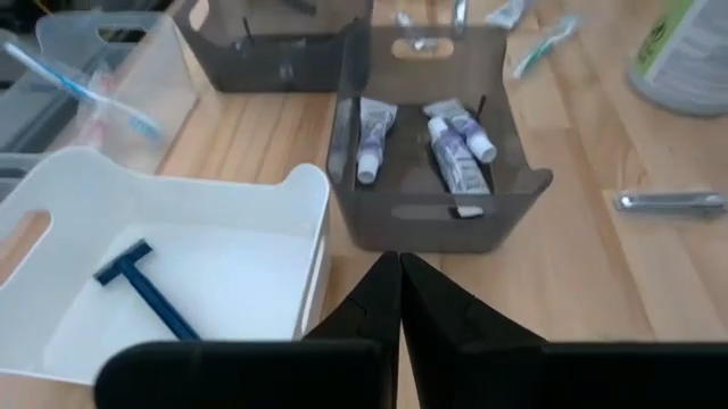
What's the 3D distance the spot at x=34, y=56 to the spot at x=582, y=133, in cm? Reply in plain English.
Taking depth into account, the spot at x=34, y=56 and the spot at x=582, y=133 are 52.3 centimeters apart.

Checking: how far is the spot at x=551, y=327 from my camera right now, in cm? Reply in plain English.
Looking through the camera, the spot at x=551, y=327 is about 24.3 centimeters away.

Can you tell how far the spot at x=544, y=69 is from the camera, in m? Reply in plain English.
Seen from the camera, the spot at x=544, y=69 lies at a depth of 0.414 meters.

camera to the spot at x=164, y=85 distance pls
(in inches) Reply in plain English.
Measured from the camera, the spot at x=164, y=85 is 14.2 inches away.

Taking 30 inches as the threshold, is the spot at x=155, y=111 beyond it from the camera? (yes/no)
no

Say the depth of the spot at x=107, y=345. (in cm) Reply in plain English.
Seen from the camera, the spot at x=107, y=345 lies at a depth of 23.1 centimeters.

